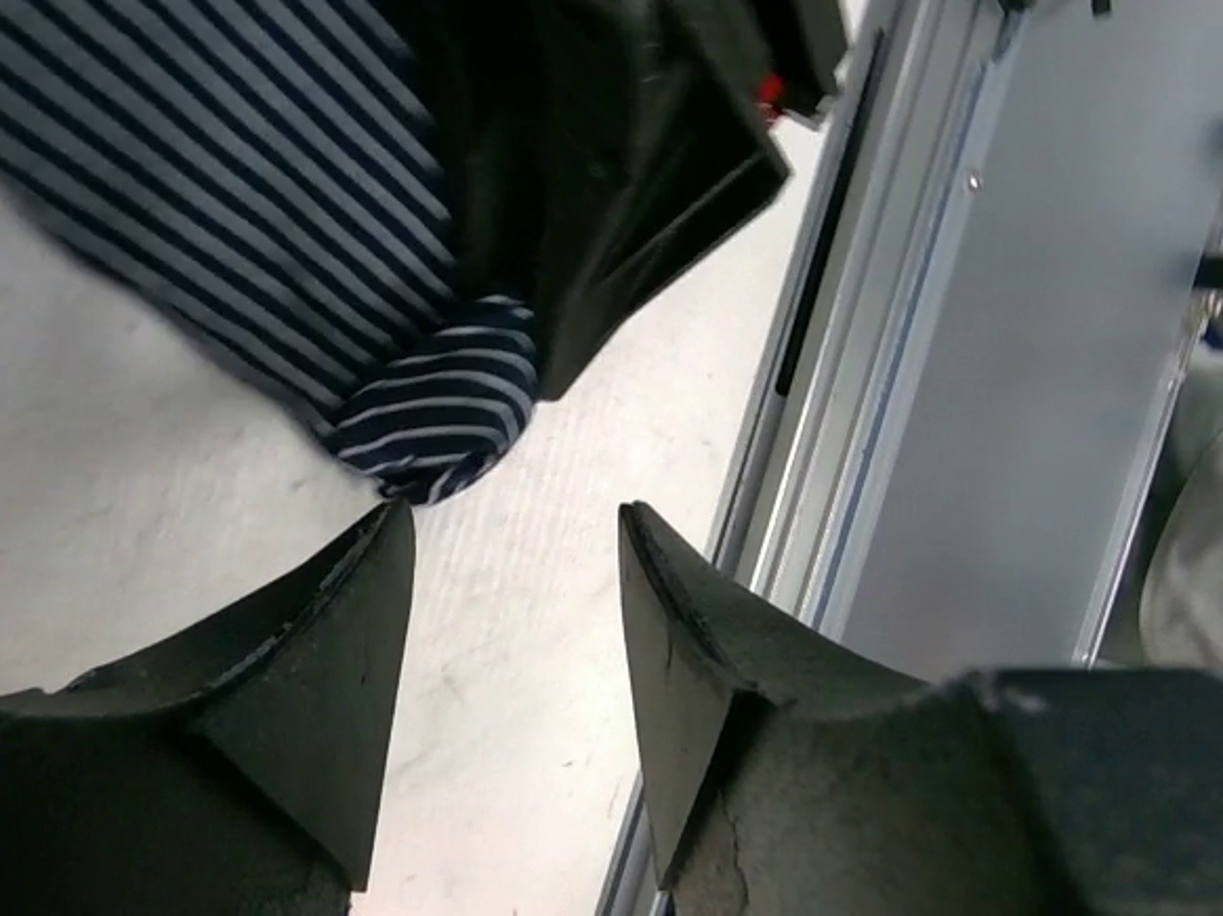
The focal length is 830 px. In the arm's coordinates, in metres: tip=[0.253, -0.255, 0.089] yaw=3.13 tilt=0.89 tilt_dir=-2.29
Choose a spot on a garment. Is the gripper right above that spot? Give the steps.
Garment: at (183, 80)
Where the gripper would land: (383, 450)
Offset right in the picture ≈ -0.032 m
Offset up in the picture ≈ 0.079 m
Picture right, in the arm's axes = (cos(yaw), sin(yaw)) = (cos(3.13), sin(3.13)) = (-1.000, 0.012)
Picture up, in the arm's axes = (-sin(yaw), cos(yaw)) = (-0.012, -1.000)
Move = offset right × picture right + offset up × picture up = -0.032 × (-1.000, 0.012) + 0.079 × (-0.012, -1.000) = (0.031, -0.079) m
Target = tip + move = (0.253, -0.255) + (0.031, -0.079) = (0.284, -0.334) m
Distance to move = √(0.031² + (-0.079)²) = 0.085 m
Lined up (within 0.02 m)? 0.085 ≥ 0.02, so no
